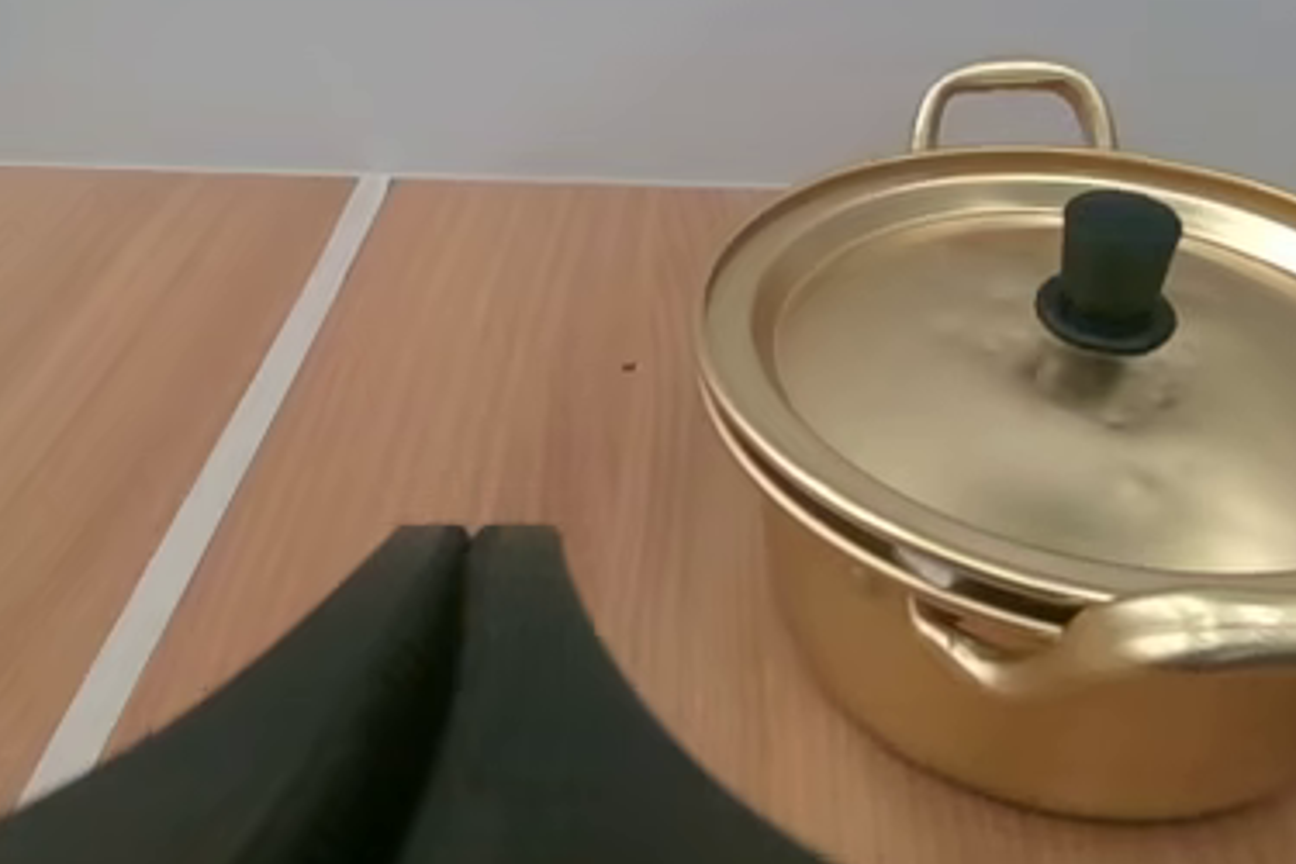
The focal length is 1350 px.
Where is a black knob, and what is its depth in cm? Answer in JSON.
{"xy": [1104, 302], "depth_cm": 26.9}
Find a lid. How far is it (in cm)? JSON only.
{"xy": [1097, 371], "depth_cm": 26.6}
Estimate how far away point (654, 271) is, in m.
0.450
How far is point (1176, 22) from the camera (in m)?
0.454
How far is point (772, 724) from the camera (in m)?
0.286
